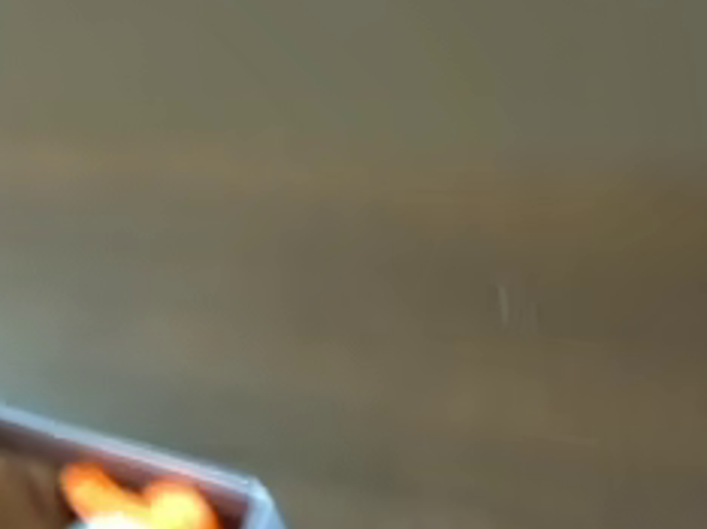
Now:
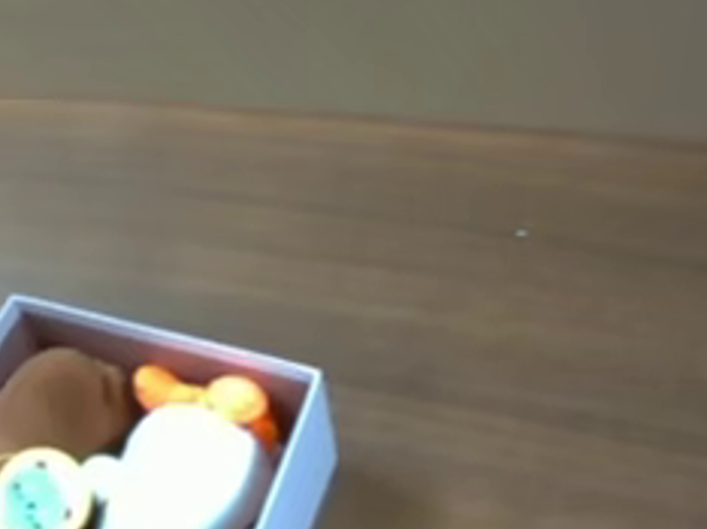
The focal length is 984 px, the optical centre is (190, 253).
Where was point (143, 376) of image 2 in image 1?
[75, 484]
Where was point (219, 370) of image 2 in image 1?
[158, 477]
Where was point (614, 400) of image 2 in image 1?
[607, 500]
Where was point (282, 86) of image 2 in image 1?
[243, 131]
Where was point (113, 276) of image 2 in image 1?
[57, 348]
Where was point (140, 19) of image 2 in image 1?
[87, 62]
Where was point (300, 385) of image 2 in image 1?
[246, 498]
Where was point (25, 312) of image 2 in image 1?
out of view
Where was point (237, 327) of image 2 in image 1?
[190, 410]
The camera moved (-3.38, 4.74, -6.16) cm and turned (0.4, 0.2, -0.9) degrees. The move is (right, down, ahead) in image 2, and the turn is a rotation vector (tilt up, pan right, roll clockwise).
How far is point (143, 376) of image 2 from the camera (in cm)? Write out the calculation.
In image 1: (75, 484)
Lens distortion: small
Corrected for the turn = (75, 484) rotated by (-0.4, -0.2, 0.9) degrees = (68, 489)
Shift in y = 489 − 376 = 113 px
Pixels from centre = 489 − 253 = 236 px
Depth = (focal length × move down − pixels from centre × move ahead) / shift = (984 × 4.74 − 236 × (-6.16)) / 113 = (4664.16 − (-1453.76)) / 113 = 6117.92 / 113 = 54.1 cm
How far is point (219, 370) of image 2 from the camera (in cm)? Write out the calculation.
In image 1: (158, 477)
Lens distortion: small
Corrected for the turn = (158, 477) rotated by (-0.4, -0.2, 0.9) degrees = (151, 484)
Shift in y = 484 − 370 = 114 px
Pixels from centre = 484 − 253 = 231 px
Depth = (focal length × move down − pixels from centre × move ahead) / shift = (984 × 4.74 − 231 × (-6.16)) / 114 = (4664.16 − (-1422.96)) / 114 = 6087.12 / 114 = 53.4 cm
